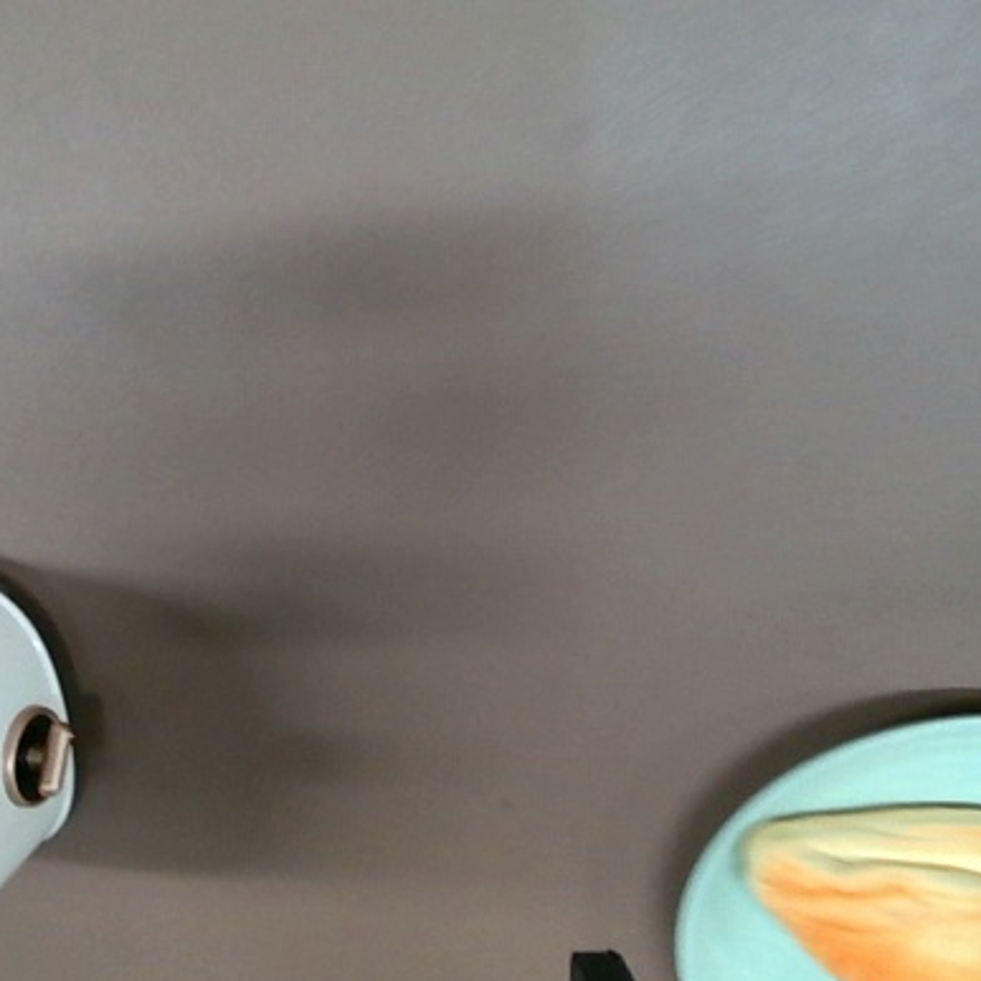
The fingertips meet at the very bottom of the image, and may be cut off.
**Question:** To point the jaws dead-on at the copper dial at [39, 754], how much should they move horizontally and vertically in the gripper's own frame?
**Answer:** Left: 11.2 cm, down: 3.0 cm.

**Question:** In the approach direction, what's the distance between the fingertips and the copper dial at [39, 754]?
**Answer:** Approx. 21.8 cm.

